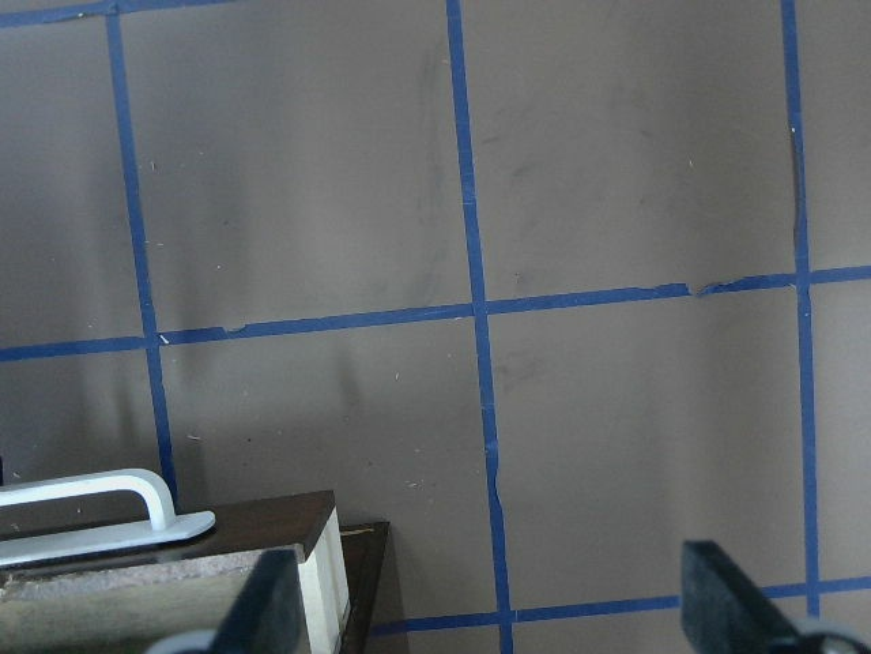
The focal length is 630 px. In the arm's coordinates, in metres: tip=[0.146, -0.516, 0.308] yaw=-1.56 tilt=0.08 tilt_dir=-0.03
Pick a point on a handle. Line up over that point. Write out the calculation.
Handle: pixel (138, 480)
Where the gripper would land: (457, 394)
Gap right in the picture ~ -0.182 m
Gap up in the picture ~ -0.027 m
Picture right, in the arm's axes = (cos(yaw), sin(yaw)) = (cos(-1.56), sin(-1.56)) = (0.011, -1.000)
Picture up, in the arm's axes = (-sin(yaw), cos(yaw)) = (1.000, 0.011)
Move = gap right * picture right + gap up * picture up = -0.182 * (0.011, -1.000) + (-0.027) * (1.000, 0.011) = (-0.029, 0.182) m
Target = tip + move = (0.146, -0.516) + (-0.029, 0.182) = (0.117, -0.334) m
Length of the move = sqrt((-0.029)**2 + 0.182**2) = 0.184 m
Lined up to begin with (within 0.02 m)? 0.184 >= 0.02, so no
